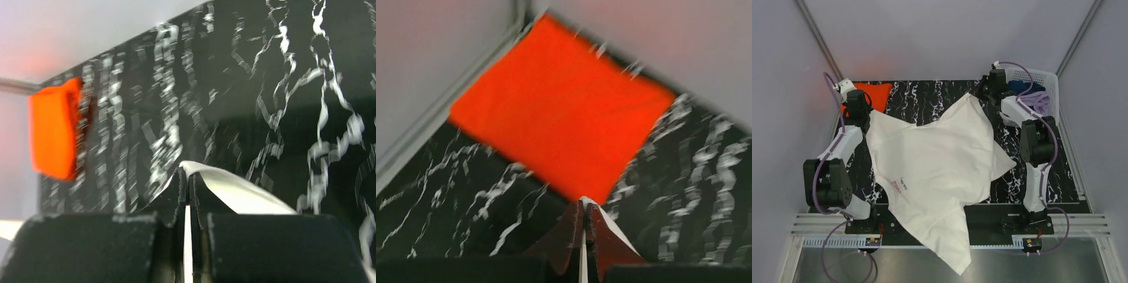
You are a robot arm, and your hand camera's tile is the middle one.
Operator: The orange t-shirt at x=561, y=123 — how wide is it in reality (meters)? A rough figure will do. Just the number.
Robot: 0.23
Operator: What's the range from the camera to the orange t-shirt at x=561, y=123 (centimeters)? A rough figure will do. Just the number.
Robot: 38
